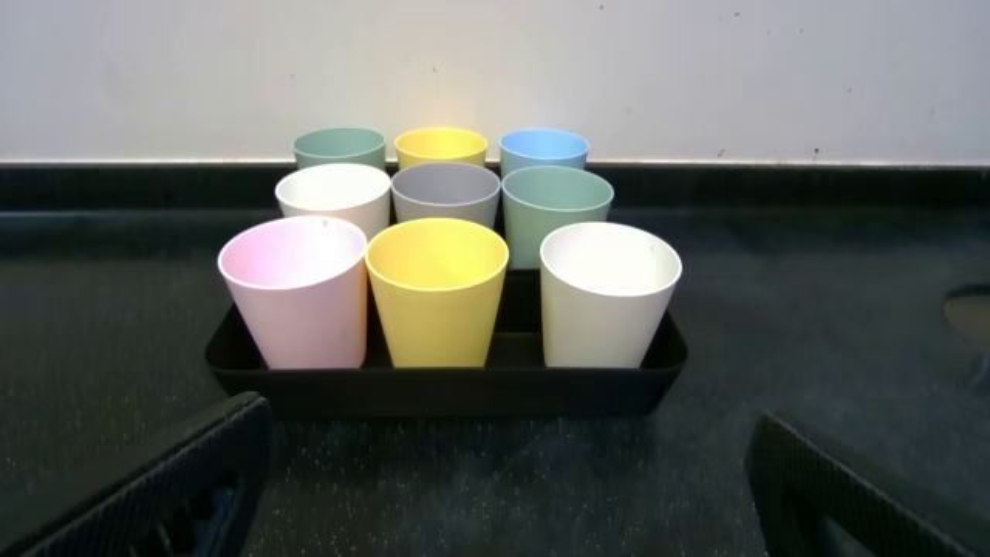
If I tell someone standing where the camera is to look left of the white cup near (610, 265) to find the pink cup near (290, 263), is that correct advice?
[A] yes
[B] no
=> [A]
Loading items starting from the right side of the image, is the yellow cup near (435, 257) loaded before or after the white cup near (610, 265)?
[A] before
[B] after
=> [B]
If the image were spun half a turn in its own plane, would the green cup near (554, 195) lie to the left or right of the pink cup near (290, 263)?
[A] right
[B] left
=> [B]
